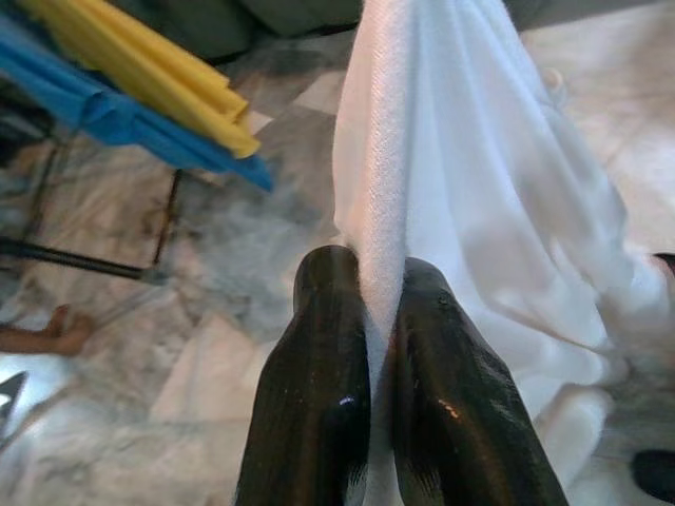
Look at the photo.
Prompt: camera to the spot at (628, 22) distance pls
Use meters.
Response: Roughly 0.904 m.

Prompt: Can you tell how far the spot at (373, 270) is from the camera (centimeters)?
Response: About 7.2 cm from the camera.

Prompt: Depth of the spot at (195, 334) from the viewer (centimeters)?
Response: Approximately 111.5 cm.

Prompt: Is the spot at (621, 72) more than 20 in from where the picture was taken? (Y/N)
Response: Y.

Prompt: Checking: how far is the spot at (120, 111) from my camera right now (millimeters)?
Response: Looks like 598 mm.

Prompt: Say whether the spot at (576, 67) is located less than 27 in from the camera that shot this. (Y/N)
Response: N.

